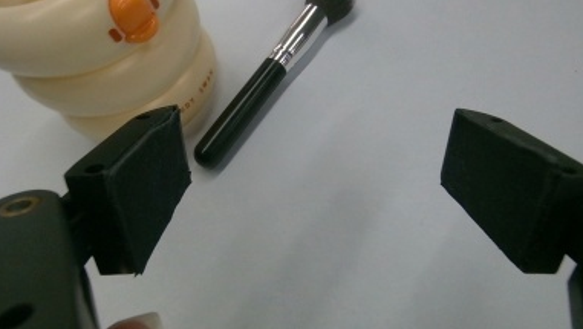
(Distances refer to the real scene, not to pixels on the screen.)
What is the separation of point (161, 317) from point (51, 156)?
0.434 ft

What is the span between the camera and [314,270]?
0.557ft

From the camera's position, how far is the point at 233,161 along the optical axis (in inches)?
7.91

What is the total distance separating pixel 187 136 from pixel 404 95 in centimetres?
14.1

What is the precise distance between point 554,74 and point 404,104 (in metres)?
0.097

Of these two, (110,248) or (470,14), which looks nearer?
(110,248)

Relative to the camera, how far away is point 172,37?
0.555 ft

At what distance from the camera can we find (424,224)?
17.3 cm

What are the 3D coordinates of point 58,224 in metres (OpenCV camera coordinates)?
(-0.043, 0.011, 0.062)

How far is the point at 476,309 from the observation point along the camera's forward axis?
0.508 feet

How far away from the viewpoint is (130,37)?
0.143 metres

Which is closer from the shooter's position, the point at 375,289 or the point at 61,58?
the point at 61,58

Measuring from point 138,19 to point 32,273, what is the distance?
0.392 feet

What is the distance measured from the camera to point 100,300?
0.581 feet

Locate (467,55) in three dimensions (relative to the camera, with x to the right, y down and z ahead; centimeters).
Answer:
(11.6, -7.2, 21.5)

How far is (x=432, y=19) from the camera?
231 mm

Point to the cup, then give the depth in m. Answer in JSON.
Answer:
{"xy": [103, 46], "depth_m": 0.141}

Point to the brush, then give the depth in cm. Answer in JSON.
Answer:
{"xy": [267, 78], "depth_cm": 20.6}

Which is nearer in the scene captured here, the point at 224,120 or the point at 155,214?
the point at 155,214
